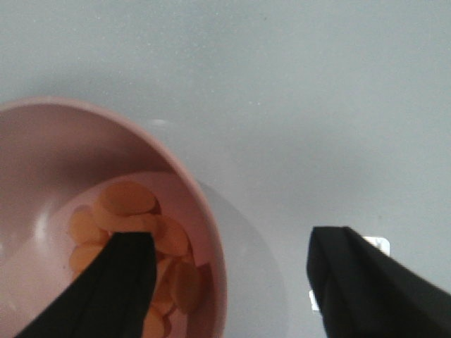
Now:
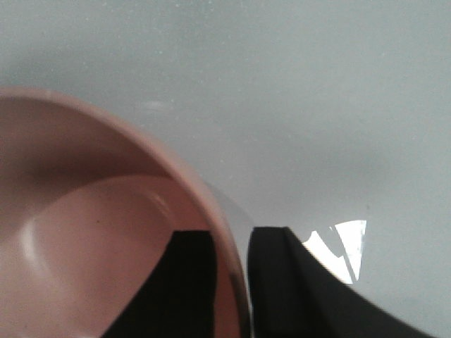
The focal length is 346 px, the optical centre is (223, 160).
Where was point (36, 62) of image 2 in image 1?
[84, 105]
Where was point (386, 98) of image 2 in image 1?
[385, 117]
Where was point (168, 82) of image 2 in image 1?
[195, 115]
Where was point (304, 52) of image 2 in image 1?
[310, 83]
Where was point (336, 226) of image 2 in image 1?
hidden
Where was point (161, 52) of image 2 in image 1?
[188, 91]
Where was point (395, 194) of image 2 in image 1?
[402, 202]
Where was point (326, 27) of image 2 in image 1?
[327, 61]
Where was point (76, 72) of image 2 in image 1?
[118, 111]
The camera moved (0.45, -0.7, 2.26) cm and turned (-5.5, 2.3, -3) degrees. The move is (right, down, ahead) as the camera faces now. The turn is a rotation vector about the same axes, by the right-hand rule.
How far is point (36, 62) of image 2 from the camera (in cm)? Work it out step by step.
Match in image 1: (84, 105)
Lens distortion: small
Without the rotation = (84, 105) rotated by (5.5, -2.3, 3) degrees = (68, 61)
Disparity in x = 68 - 36 = 32 px
Pixels from centre = 68 - 223 = -155 px
Depth = (focal length * move right - pixels from centre * move ahead) / disparity = (346 * 0.45 - (-155) * 2.26) / 32 = (155.7 - (-350.3)) / 32 = 506 / 32 = 15.8 cm
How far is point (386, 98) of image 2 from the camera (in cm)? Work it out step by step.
Match in image 1: (385, 117)
Lens distortion: small
Without the rotation = (385, 117) rotated by (5.5, -2.3, 3) degrees = (374, 92)
Disparity in x = 374 - 386 = -12 px
Pixels from centre = 374 - 223 = 151 px
Depth = (focal length * move right - pixels from centre * move ahead) / disparity = (346 * 0.45 - 151 * 2.26) / (-12) = (155.7 - 341.26) / (-12) = -185.56 / (-12) = 15.5 cm
